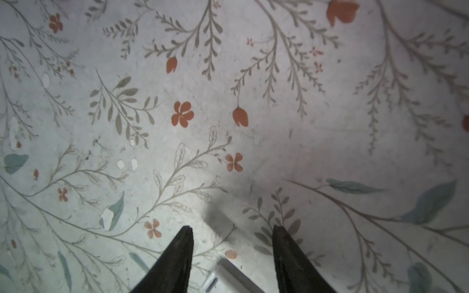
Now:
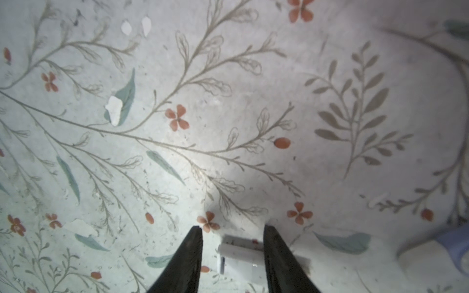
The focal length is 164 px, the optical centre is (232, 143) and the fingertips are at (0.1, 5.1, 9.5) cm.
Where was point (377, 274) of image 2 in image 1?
out of view
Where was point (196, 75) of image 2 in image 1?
[167, 199]
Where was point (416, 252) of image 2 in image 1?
out of view
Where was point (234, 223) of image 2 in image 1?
out of view
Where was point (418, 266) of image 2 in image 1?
out of view
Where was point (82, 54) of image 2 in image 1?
[88, 178]
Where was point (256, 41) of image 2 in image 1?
[207, 181]
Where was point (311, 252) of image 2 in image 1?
out of view
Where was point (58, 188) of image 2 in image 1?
[54, 279]
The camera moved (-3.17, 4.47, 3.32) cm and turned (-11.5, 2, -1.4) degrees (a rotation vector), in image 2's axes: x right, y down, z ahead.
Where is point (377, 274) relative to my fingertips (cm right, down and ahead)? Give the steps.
Same point in image 1: out of view, so can't triangulate
Depth ≈ 9.0 cm
Right of the camera ≈ 7.9 cm
Down from the camera ≈ 6.7 cm
From the fingertips = (right, down, depth) - fingertips = (7.9, 6.7, 9.0) - (0.1, 5.1, 9.5) = (7.8, 1.6, -0.5) cm
Between the fingers? no
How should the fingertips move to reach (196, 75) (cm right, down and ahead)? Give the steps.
Same point in image 1: (167, 199)
Lens distortion: small, but non-square pixels can throw off triangulation
Depth ≈ 8.5 cm
Right of the camera ≈ -1.9 cm
Down from the camera ≈ -3.3 cm
From the fingertips = (right, down, depth) - fingertips = (-1.9, -3.3, 8.5) - (0.1, 5.1, 9.5) = (-2.0, -8.4, -1.0) cm
Between the fingers? no
